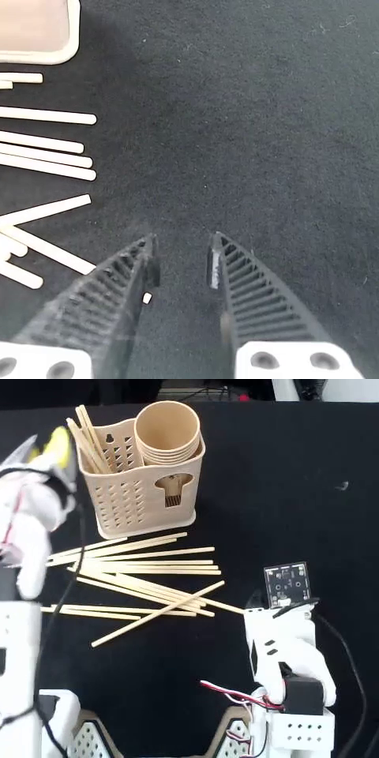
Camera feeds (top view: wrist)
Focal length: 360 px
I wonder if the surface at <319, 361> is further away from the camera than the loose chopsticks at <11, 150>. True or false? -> false
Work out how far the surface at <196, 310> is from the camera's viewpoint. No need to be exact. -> approx. 19cm
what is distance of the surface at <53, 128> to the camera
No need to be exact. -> approx. 21cm
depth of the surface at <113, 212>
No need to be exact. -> approx. 20cm
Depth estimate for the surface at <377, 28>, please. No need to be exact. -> approx. 27cm
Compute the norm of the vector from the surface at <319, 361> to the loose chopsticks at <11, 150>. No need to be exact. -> approx. 19cm
